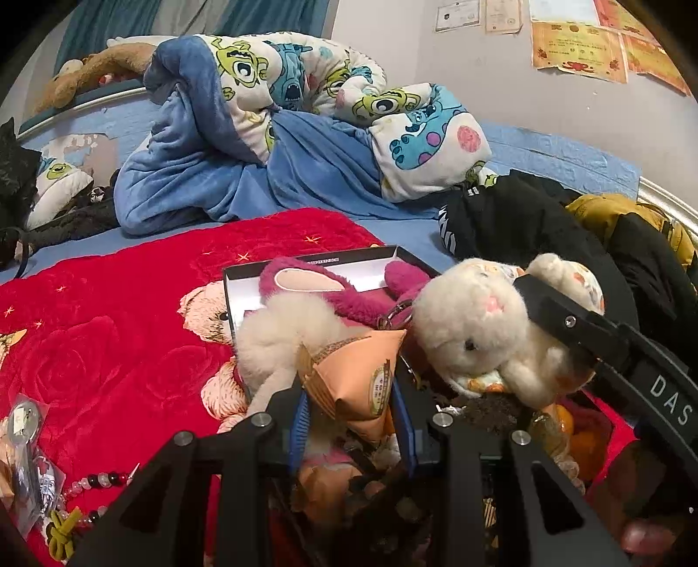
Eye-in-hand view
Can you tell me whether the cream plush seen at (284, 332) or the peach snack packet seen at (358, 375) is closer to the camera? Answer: Looks like the peach snack packet.
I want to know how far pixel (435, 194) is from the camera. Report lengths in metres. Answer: I'd estimate 0.68m.
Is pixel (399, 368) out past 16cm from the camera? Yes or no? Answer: No.
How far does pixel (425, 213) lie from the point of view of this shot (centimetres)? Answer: Its depth is about 71cm.
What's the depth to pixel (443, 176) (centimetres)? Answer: I'd estimate 63cm.
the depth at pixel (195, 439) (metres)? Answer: Around 0.07m.
